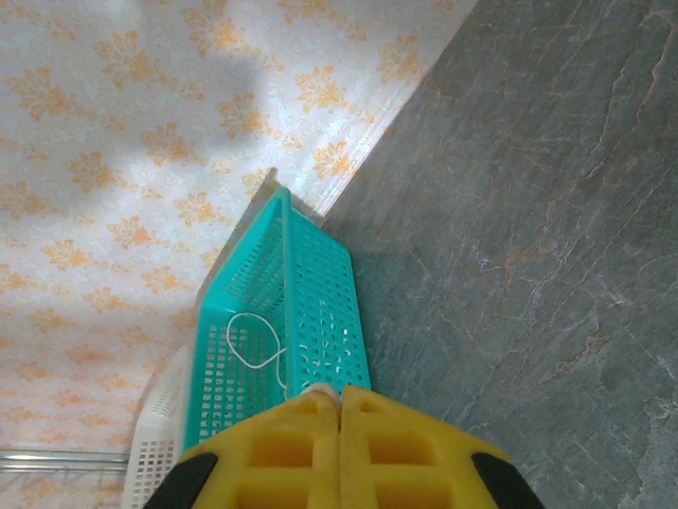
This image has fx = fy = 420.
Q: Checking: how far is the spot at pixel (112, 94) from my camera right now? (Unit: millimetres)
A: It's roughly 429 millimetres from the lens.
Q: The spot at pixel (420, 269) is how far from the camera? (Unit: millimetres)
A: It's 383 millimetres away.
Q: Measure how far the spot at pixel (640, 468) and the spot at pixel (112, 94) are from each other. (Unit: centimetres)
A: That's roughly 52.4 centimetres.
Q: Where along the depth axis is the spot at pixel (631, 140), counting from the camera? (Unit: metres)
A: Roughly 0.254 metres.
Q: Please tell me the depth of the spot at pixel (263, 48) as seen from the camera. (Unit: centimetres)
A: About 42.8 centimetres from the camera.
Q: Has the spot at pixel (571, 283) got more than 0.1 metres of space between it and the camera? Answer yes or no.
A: Yes
